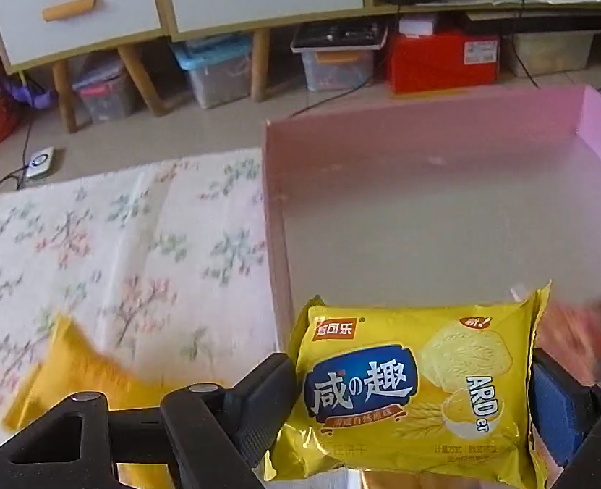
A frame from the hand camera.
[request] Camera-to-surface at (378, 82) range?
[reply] Approximately 43.3 in
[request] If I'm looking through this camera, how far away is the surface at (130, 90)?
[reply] Approximately 44.1 in
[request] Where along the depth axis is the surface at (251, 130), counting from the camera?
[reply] Approximately 41.4 in
